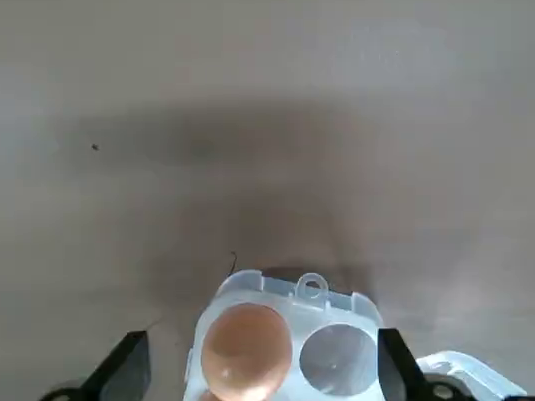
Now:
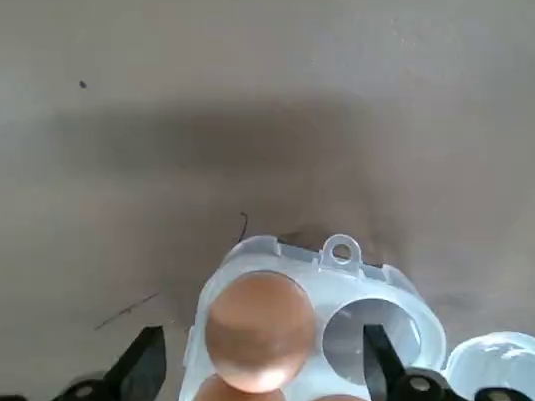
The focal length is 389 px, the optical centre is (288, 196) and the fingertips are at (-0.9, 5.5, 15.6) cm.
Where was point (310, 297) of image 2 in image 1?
[288, 325]
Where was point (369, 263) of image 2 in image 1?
[339, 291]
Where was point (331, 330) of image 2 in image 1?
[306, 351]
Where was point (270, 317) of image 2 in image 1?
[254, 343]
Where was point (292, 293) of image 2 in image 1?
[272, 322]
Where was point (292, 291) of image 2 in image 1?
[272, 320]
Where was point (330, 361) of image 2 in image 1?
[307, 377]
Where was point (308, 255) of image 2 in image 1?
[286, 288]
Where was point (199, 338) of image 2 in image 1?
[196, 360]
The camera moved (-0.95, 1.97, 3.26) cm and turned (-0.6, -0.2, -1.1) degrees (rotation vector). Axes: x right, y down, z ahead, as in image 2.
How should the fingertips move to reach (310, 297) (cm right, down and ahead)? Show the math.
In image 1: (288, 325)
Lens distortion: small
Corrected for the turn = (288, 325) rotated by (0.6, 0.2, 1.1) degrees = (287, 320)
Disparity in x = 287 - 310 = -23 px
Pixels from centre = 287 - 288 = -1 px
Depth = (focal length × move right - pixels from centre × move ahead) / disparity = (389 × (-0.95) - (-1) × 3.26) / (-23) = (-369.55 - (-3.26)) / (-23) = -366.29 / (-23) = 15.9 cm
Right of the camera = (x - centre x) × depth / focal length = (310 - 288) × 15.9 / 389 = 0.9 cm
Down from the camera = (y - centre y) × depth / focal length = (297 - 196) × 15.9 / 389 = 4.1 cm
Offset = (right, down, depth) - fingertips = (0.9, 4.1, 15.9) - (-0.9, 5.5, 15.6) = (1.8, -1.4, 0.3) cm
Between the fingers? maybe
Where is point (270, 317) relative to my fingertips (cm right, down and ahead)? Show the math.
In image 1: (254, 343)
Lens distortion: small
Corrected for the turn = (254, 343) rotated by (0.6, 0.2, 1.1) degrees = (253, 338)
Disparity in y = 338 - 317 = 21 px
Pixels from centre = 338 - 196 = 142 px
Depth = (focal length × move down - pixels from centre × move ahead) / disparity = (389 × 1.97 - 142 × 3.26) / 21 = (766.33 - 462.92) / 21 = 303.41 / 21 = 14.4 cm
Right of the camera = (x - centre x) × depth / focal length = (270 - 288) × 14.4 / 389 = -0.7 cm
Down from the camera = (y - centre y) × depth / focal length = (317 - 196) × 14.4 / 389 = 4.5 cm
Offset = (right, down, depth) - fingertips = (-0.7, 4.5, 14.4) - (-0.9, 5.5, 15.6) = (0.2, -1.0, -1.2) cm
Between the fingers? maybe
